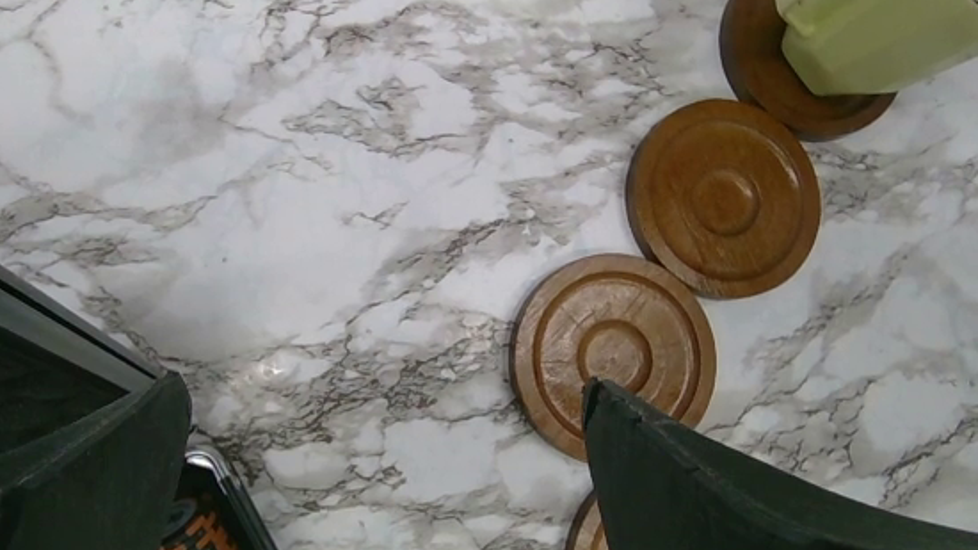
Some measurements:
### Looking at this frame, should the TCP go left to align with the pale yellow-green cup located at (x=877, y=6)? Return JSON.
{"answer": false}

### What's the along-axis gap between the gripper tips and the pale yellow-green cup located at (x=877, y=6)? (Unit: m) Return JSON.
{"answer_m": 0.220}

